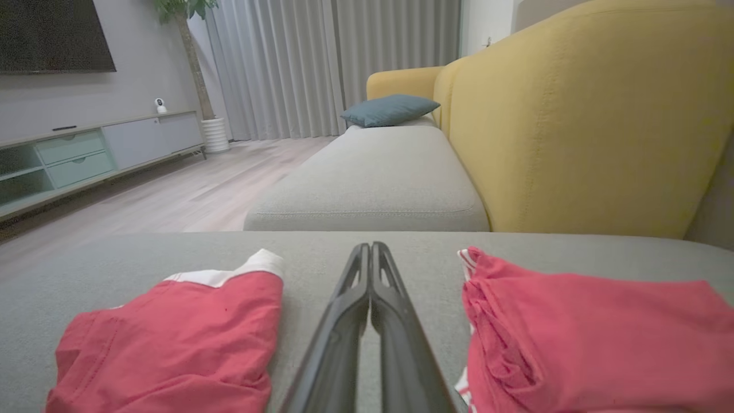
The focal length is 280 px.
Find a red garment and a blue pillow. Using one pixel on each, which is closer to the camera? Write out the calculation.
Red garment: at (589, 343), depth ≈ 17.0 cm
Blue pillow: at (388, 110), depth ≈ 158.4 cm
Compare the depths: 17.0 < 158.4
Answer: red garment
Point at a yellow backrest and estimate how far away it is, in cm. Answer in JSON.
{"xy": [592, 101], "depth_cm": 39.1}
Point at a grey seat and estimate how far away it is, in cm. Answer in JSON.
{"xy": [383, 182], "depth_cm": 66.2}
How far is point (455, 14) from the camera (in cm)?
298.4
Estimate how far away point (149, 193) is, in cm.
202.1
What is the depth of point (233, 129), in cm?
392.9
